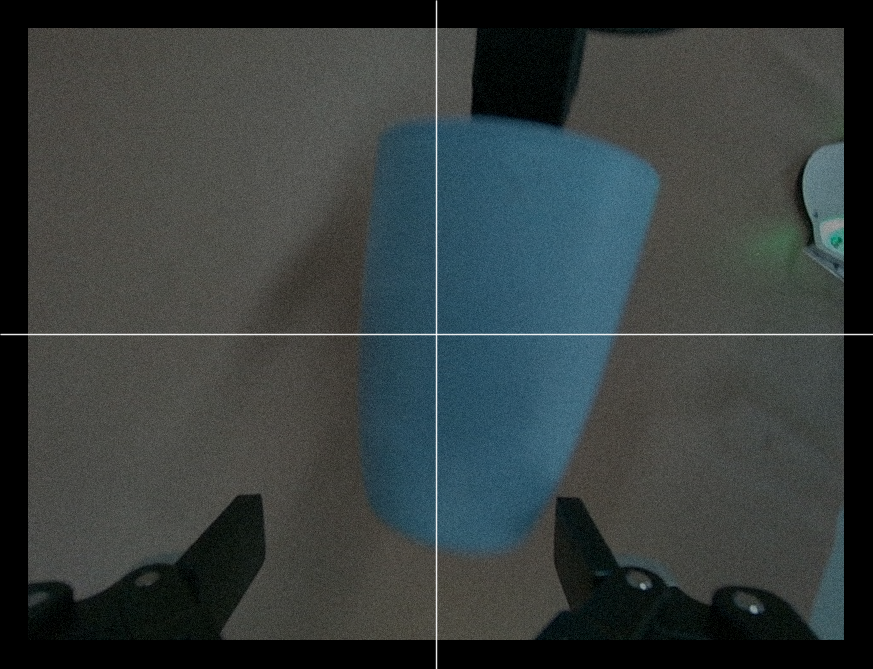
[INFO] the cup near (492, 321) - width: 0.11 metres
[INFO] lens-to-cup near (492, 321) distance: 0.20 metres
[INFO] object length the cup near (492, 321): 0.18 metres
